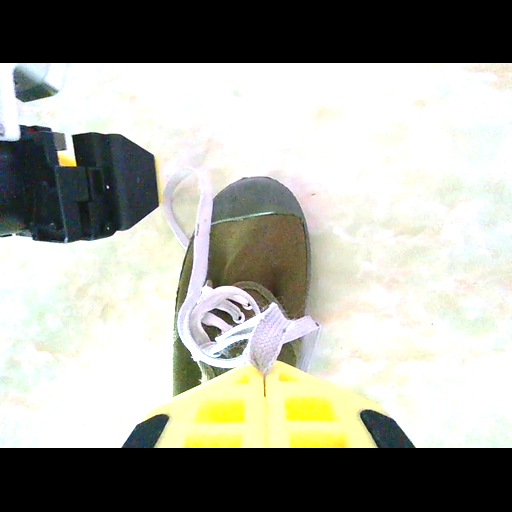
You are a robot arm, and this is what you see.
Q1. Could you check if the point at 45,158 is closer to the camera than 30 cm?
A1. Yes.

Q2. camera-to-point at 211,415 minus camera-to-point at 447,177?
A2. -16.8 cm.

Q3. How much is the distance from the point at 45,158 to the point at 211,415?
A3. 16.4 cm.

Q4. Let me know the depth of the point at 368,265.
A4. 23.7 cm.

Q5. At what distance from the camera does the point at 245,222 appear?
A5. 23.4 cm.

